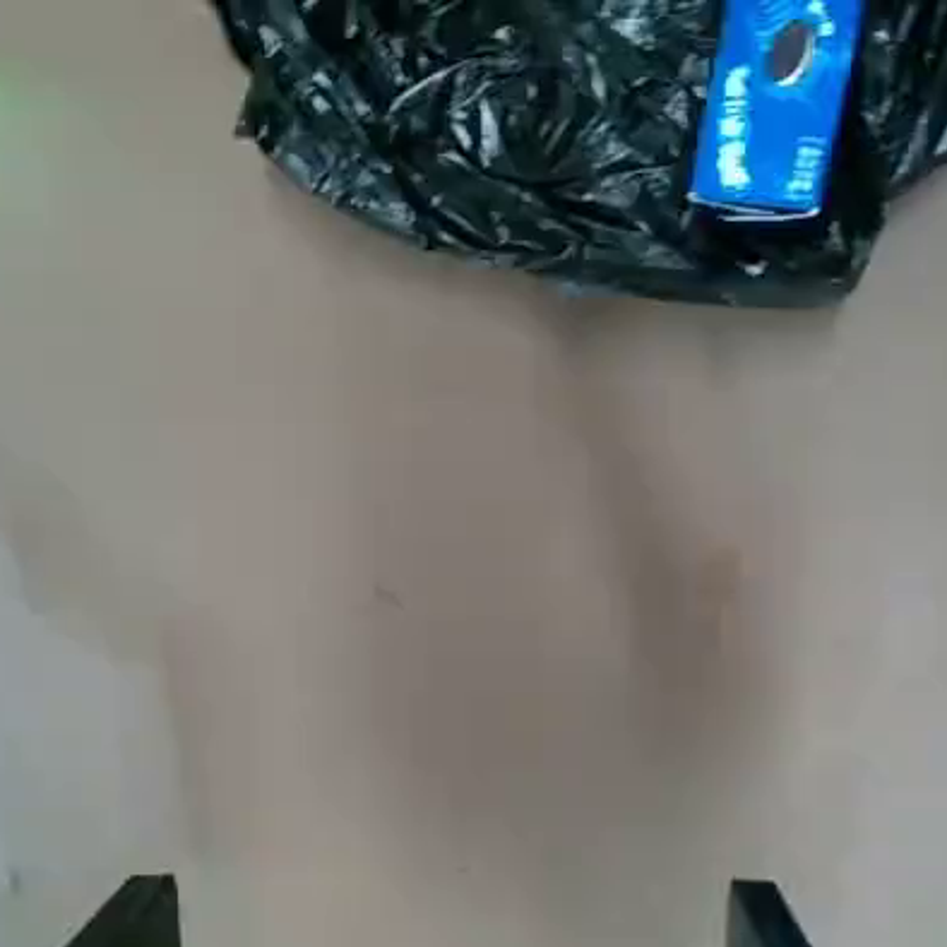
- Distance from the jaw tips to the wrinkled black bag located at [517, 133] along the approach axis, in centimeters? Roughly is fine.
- about 34 cm
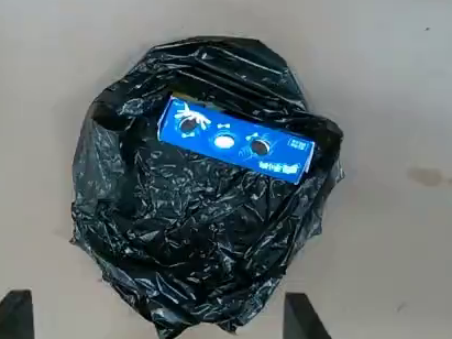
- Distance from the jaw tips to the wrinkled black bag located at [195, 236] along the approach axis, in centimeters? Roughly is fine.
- about 42 cm
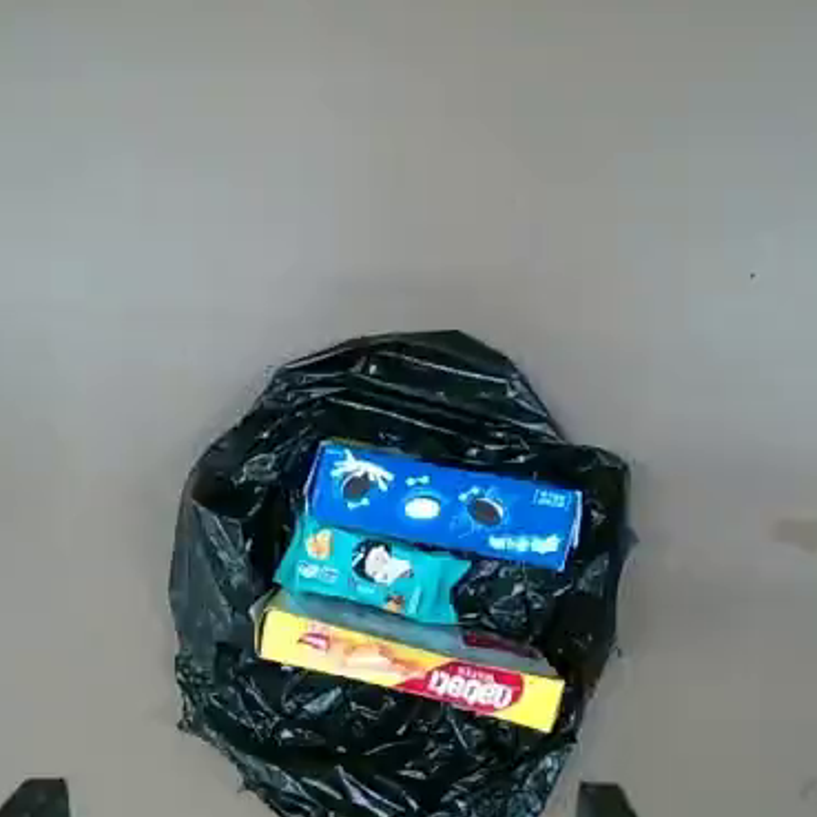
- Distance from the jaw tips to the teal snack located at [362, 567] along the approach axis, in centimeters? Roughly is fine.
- about 43 cm
